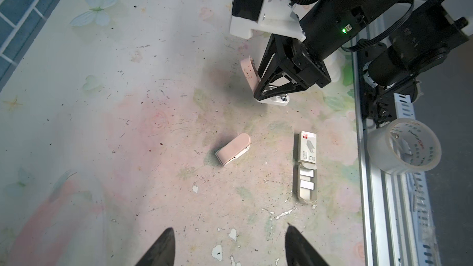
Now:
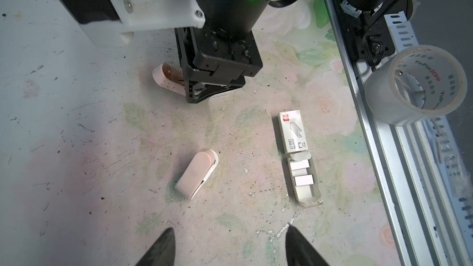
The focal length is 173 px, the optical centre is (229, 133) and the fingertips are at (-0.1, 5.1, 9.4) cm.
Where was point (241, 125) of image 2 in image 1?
[271, 131]
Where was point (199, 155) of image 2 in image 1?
[242, 135]
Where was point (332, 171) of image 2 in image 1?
[329, 187]
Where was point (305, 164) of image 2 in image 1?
[311, 174]
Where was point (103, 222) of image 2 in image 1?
[156, 160]
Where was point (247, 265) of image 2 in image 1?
[248, 230]
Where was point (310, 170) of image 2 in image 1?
[313, 179]
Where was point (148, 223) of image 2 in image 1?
[187, 173]
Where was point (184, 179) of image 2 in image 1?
[225, 149]
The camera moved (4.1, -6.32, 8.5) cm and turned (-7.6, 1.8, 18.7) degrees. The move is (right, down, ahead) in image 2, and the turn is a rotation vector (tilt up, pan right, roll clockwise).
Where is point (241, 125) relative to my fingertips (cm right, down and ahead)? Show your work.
Same point in image 1: (271, 131)
Lens distortion: small
With the camera's turn undone = (271, 131) rotated by (7.6, -1.8, -18.7) degrees = (259, 96)
Disparity in y = 96 - 125 = -29 px
Pixels from centre = 96 - 133 = -37 px
Depth = (focal length * move down - pixels from centre * move ahead) / disparity = (173 * (-6.32) - (-37) * 8.5) / (-29) = (-1093.36 - (-314.5)) / (-29) = -778.86 / (-29) = 26.9 cm
Right of the camera = (x - centre x) * depth / focal length = (241 - 229) * 26.9 / 173 = 1.9 cm
Down from the camera = (y - centre y) * depth / focal length = (125 - 133) * 26.9 / 173 = -1.2 cm
Offset = (right, down, depth) - fingertips = (1.9, -1.2, 26.9) - (-0.1, 5.1, 9.4) = (2.0, -6.3, 17.5) cm
Would closing now pinch that exact spot? no
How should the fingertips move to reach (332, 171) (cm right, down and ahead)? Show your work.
Same point in image 1: (329, 187)
Lens distortion: small
With the camera's turn undone = (329, 187) rotated by (7.6, -1.8, -18.7) degrees = (328, 130)
Disparity in y = 130 - 171 = -41 px
Pixels from centre = 130 - 133 = -3 px
Depth = (focal length * move down - pixels from centre * move ahead) / disparity = (173 * (-6.32) - (-3) * 8.5) / (-41) = (-1093.36 - (-25.5)) / (-41) = -1067.86 / (-41) = 26.0 cm
Right of the camera ≈ 15.6 cm
Down from the camera ≈ 5.3 cm
Offset = (right, down, depth) - fingertips = (15.6, 5.3, 26.0) - (-0.1, 5.1, 9.4) = (15.7, 0.2, 16.6) cm
Would closing now pinch that exact spot? no
